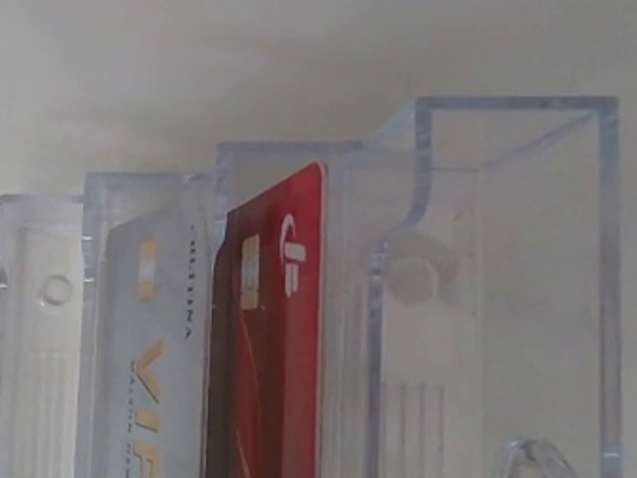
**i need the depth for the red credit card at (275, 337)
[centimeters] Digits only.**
10.1

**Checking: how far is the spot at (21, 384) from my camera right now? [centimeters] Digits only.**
17.3

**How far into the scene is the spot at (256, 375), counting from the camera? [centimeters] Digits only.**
10.4

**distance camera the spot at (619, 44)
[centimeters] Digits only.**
19.8

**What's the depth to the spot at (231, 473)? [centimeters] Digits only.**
10.7

